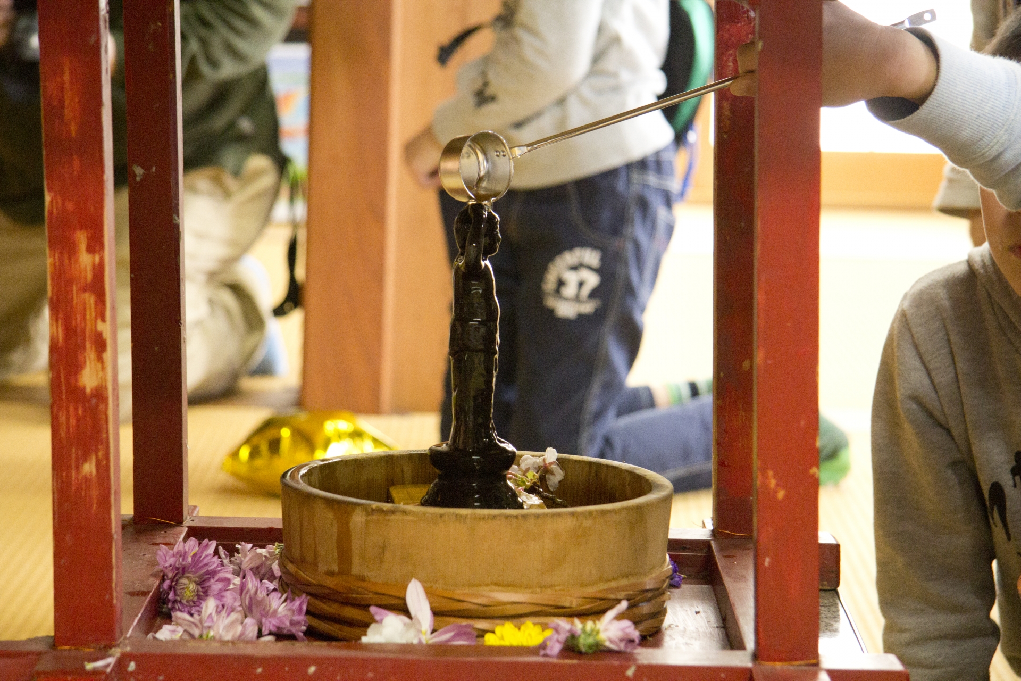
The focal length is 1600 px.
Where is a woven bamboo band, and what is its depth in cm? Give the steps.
Location: (470, 606)
Opposite edges: (286, 582), (666, 604)
Apparent span = √((666 − 286)² + (604 − 582)²) = 381 px
Actual span ≈ 22.9 cm
Distance = focal length × actual span / apparent span = 1600 × 22.9 / 381 = 96.2 cm
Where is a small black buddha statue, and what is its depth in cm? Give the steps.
Location: (474, 377)
Opposite edges: (471, 505), (477, 205)
Apparent span = √((477 − 471)² + (505 − 205)²) = 300 px
Actual span ≈ 19.1 cm
Distance = focal length × actual span / apparent span = 1600 × 19.1 / 300 = 101.9 cm
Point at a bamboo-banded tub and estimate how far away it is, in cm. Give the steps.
Location: (474, 545)
Opposite edges: (284, 542), (663, 551)
Apparent span = √((663 − 284)² + (551 − 542)²) = 379 px
Actual span ≈ 22.6 cm
Distance = focal length × actual span / apparent span = 1600 × 22.6 / 379 = 95.4 cm
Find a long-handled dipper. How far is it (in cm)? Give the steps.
Location: (495, 157)
Opposite edges: (440, 180), (736, 77)
Apparent span = √((736 − 440)² + (180 − 77)²) = 313 px
Actual span ≈ 19.7 cm
Distance = focal length × actual span / apparent span = 1600 × 19.7 / 313 = 100.7 cm
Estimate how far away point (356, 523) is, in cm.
94.6
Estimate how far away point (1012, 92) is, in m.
1.130
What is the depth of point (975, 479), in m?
1.515
